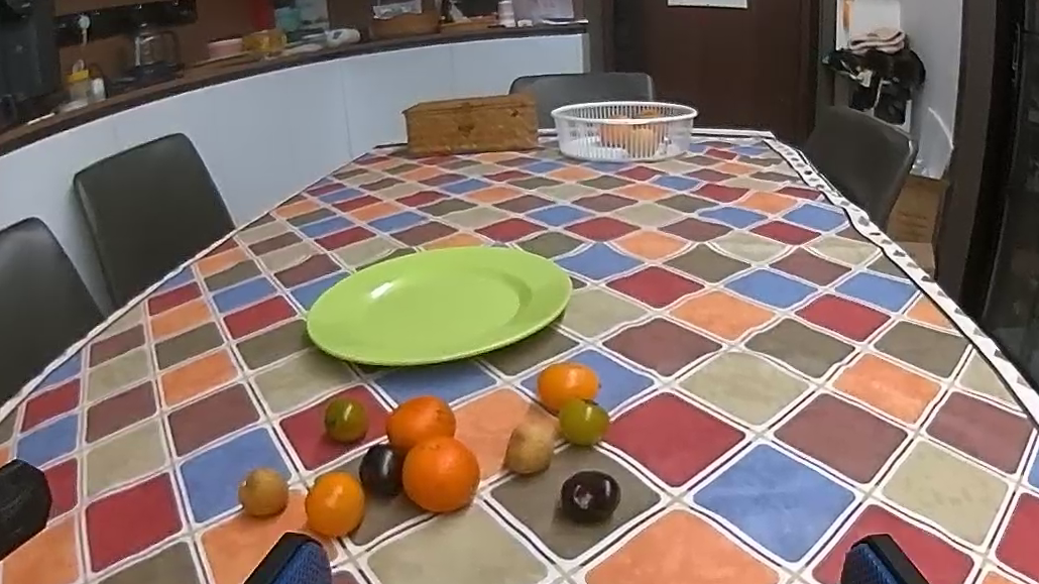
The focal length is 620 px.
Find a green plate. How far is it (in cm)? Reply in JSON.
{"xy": [434, 306], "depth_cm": 51.8}
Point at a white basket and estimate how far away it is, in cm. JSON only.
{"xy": [596, 132], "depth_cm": 99.5}
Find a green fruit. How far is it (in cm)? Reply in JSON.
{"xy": [585, 424], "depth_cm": 34.4}
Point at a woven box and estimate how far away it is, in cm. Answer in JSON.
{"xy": [489, 123], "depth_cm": 110.6}
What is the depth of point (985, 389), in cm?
38.3
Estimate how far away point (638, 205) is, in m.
0.770
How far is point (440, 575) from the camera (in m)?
0.271
